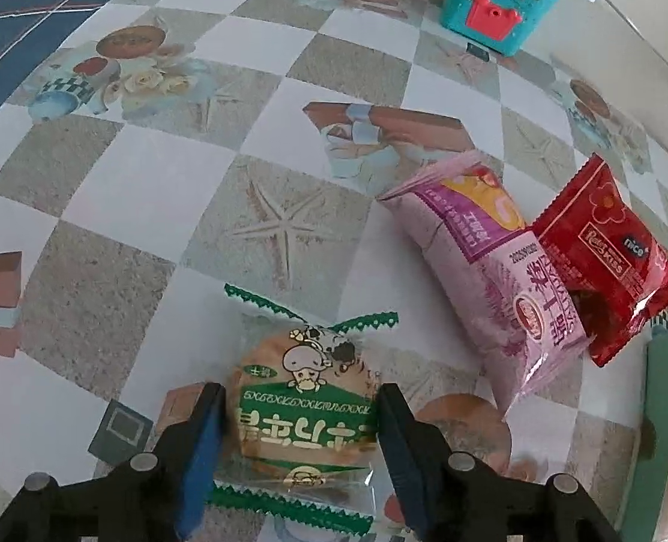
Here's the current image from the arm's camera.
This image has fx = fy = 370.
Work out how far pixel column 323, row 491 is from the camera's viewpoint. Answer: 118 mm
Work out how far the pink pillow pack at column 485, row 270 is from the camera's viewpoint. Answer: 127 mm
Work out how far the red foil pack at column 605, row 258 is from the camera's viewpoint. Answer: 132 mm
